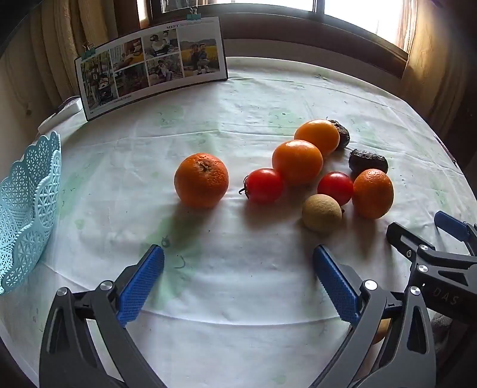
Which one would be bigger if you held them side by side, the orange at (201, 178) or the tan round fruit at (322, 212)? Answer: orange
In this wrist-camera shot, is the orange at (201, 178) to the right or the left of the tomato at (337, 185)? Answer: left
When the tan round fruit at (322, 212) is moved to the orange at (201, 178), does it go right or left in the photo? Answer: left
